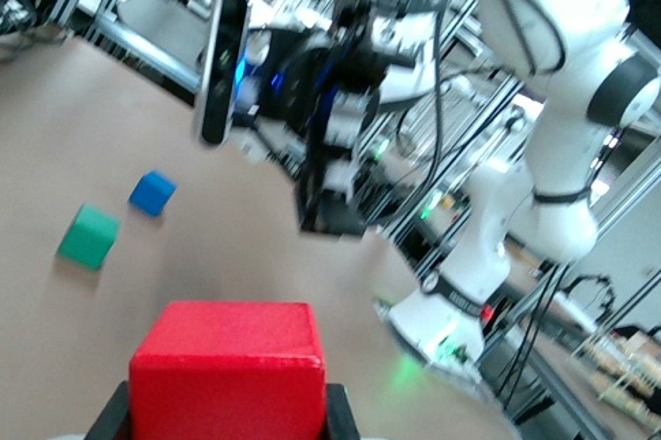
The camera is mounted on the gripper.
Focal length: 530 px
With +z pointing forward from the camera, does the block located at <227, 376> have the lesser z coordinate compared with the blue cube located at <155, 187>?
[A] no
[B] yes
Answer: [B] yes
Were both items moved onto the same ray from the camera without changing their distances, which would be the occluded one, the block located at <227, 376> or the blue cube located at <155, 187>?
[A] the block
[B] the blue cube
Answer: [B] the blue cube
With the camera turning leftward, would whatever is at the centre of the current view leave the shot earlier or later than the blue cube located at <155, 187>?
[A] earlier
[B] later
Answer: [A] earlier
